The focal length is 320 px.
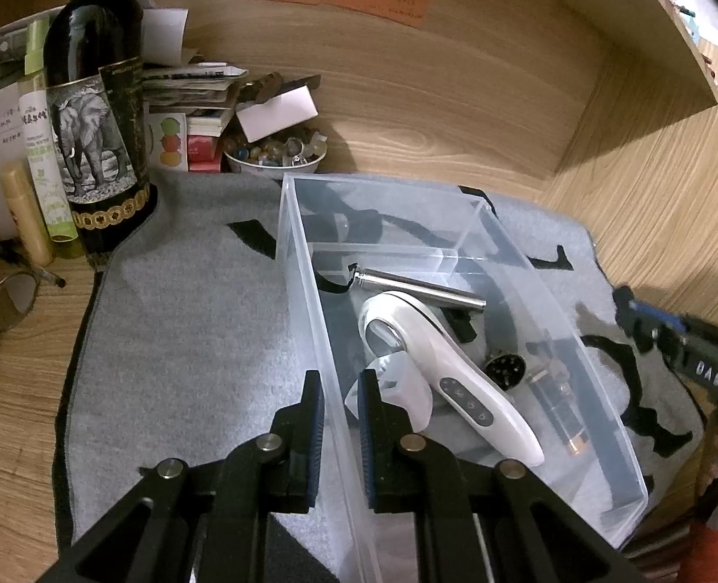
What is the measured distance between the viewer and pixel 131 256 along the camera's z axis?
0.19 meters

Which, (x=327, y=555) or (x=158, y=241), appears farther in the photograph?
(x=158, y=241)

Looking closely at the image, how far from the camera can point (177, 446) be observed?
0.449 ft

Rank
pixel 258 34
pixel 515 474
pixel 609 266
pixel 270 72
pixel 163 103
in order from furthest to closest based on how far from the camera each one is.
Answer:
pixel 609 266 → pixel 270 72 → pixel 258 34 → pixel 163 103 → pixel 515 474

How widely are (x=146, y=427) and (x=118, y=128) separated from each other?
180 millimetres

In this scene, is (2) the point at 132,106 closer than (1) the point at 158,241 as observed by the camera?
Yes

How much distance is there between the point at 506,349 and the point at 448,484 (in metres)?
0.18

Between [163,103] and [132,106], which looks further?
[163,103]

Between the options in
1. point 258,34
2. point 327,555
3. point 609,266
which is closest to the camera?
point 327,555

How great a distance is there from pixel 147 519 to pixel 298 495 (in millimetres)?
37

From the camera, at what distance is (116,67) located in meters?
0.11

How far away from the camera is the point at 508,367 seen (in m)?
0.20

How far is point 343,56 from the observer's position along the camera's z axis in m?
0.29

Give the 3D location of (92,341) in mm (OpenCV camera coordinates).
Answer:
(-176, 32, 158)

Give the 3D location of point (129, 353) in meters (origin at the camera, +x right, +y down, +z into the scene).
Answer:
(-0.144, 0.038, 0.163)

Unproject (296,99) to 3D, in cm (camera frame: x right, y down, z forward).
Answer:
(-5.6, -18.1, 26.1)

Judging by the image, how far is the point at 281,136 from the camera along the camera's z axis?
0.29m

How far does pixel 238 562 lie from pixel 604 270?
1.775 ft

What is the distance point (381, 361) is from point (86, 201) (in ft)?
0.71

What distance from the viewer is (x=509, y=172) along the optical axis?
1.509ft

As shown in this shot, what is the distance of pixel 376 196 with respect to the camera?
0.716 feet

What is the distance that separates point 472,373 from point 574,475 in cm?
13.3

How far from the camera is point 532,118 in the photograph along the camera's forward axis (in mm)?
389
